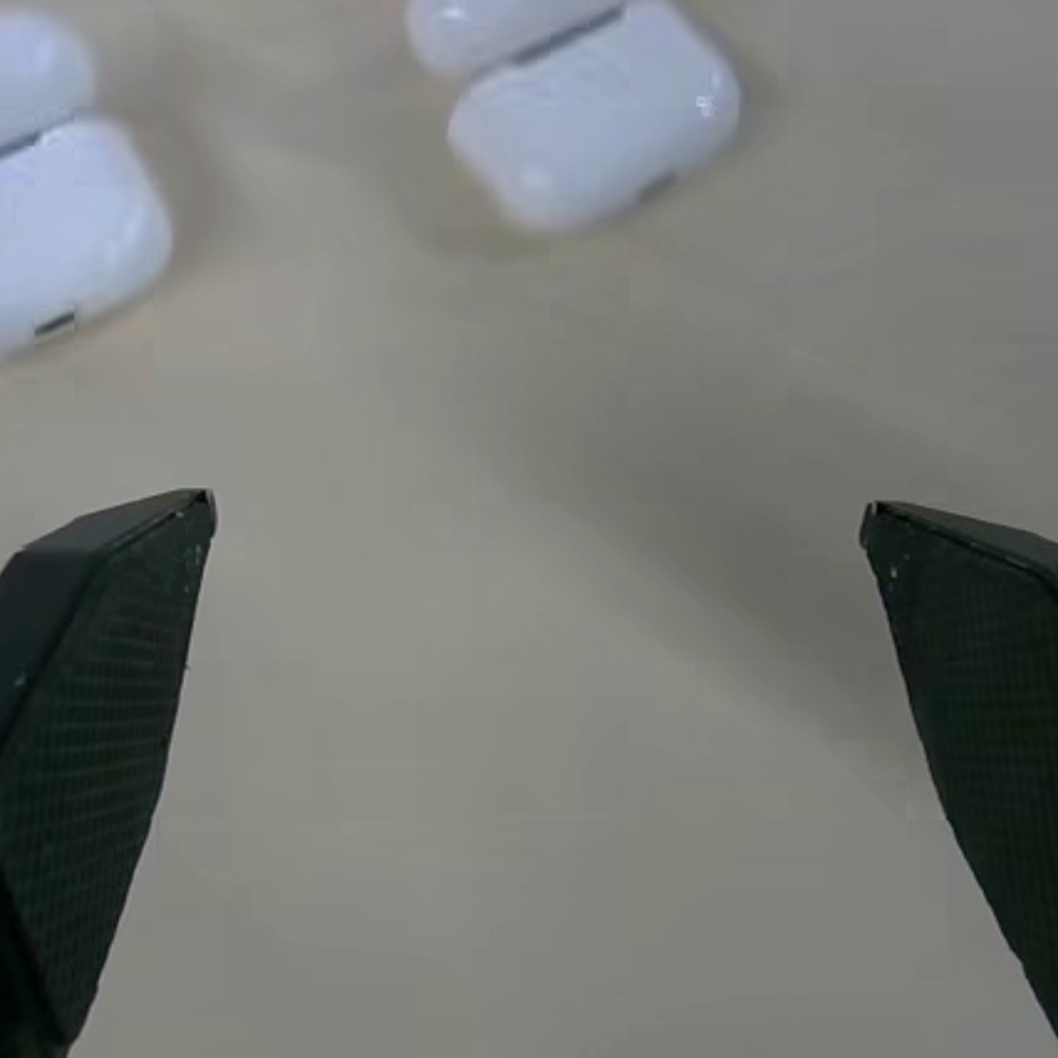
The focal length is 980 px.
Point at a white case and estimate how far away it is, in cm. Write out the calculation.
Position in the image: (583, 130)
Endpoints: (482, 178), (724, 59)
Apparent span = sqrt((724 - 482)^2 + (178 - 59)^2) = 270 px
Physical span ≈ 5.2 cm
Distance from the camera = focal length * physical span / apparent span = 980 * 5.2 / 270 = 18.9 cm
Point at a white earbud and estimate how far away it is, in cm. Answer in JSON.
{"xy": [16, 221], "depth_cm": 17.5}
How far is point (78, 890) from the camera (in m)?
0.067
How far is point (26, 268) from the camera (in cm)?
17.1
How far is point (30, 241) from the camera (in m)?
0.173
